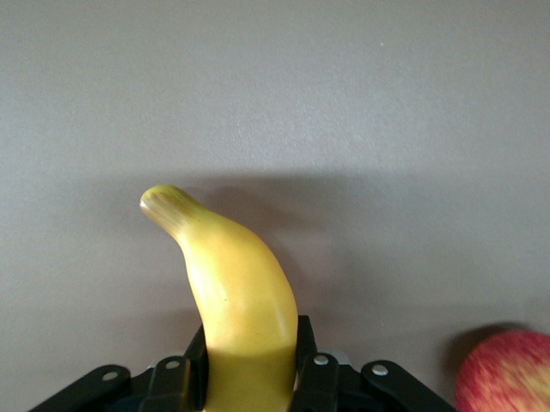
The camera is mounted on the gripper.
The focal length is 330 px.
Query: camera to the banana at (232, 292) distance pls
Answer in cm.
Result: 12.3 centimetres
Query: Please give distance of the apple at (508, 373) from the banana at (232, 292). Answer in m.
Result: 0.124 metres
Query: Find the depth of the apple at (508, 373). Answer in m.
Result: 0.142 metres
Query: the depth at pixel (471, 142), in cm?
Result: 15.9 centimetres
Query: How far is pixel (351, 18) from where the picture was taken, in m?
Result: 0.153 metres
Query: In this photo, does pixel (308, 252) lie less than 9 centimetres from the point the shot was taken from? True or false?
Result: false
